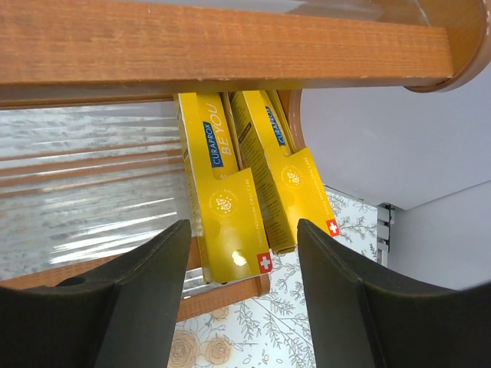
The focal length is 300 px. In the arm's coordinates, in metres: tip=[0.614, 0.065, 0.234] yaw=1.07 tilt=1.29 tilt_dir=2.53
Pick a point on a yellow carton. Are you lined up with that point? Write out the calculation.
Yellow carton: at (232, 243)
Where the gripper would land if lowered vertically: (231, 235)
Error right in the image ~ 0.001 m
Error up in the image ~ -0.004 m
Image right, in the arm's axes = (cos(yaw), sin(yaw)) = (cos(1.07), sin(1.07)) = (0.480, 0.877)
Image up, in the arm's axes = (-sin(yaw), cos(yaw)) = (-0.877, 0.480)
Move = error right * image right + error up * image up = 0.001 * (0.480, 0.877) + (-0.004) * (-0.877, 0.480) = (0.004, -0.001) m
Goal = tip + move = (0.614, 0.065) + (0.004, -0.001) = (0.618, 0.064) m
Length of the move = sqrt(0.004**2 + (-0.001)**2) = 0.004 m
Lined up (within 0.02 m)? 0.004 < 0.02, so yes
